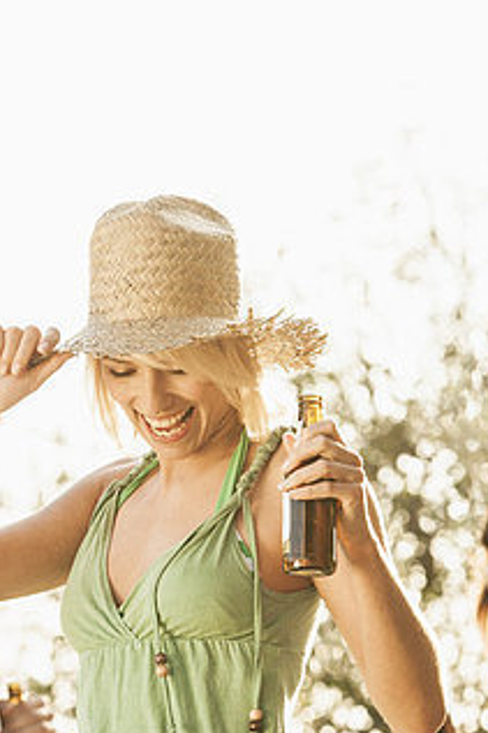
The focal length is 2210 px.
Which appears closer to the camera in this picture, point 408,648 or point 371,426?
point 408,648

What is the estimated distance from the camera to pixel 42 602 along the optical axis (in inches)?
431

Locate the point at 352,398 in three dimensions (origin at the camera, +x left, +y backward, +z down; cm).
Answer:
(-52, -1047, 15)

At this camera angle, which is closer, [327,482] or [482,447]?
[327,482]

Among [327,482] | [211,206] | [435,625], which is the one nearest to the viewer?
[327,482]

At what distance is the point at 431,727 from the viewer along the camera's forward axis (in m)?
2.62

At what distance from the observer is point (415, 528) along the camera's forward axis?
10301mm

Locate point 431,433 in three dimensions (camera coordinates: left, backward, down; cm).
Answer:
(-88, -1032, 31)

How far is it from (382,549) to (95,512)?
1.49ft

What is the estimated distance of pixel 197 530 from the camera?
103 inches

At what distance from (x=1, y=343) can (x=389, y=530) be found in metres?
7.71

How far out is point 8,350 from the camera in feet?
8.77

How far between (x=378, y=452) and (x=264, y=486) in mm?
7714

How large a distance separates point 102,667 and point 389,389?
313 inches

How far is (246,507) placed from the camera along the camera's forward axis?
262 cm

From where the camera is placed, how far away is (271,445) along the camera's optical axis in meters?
2.69

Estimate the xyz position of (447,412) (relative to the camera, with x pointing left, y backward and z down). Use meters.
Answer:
(-0.95, -10.30, 0.22)

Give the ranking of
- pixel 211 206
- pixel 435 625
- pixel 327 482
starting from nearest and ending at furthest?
pixel 327 482, pixel 211 206, pixel 435 625

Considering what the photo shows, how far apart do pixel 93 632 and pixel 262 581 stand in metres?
0.21

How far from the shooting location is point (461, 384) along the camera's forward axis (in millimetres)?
10364

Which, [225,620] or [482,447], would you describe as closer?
[225,620]

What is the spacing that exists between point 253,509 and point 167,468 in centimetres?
15

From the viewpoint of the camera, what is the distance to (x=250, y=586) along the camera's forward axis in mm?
2558
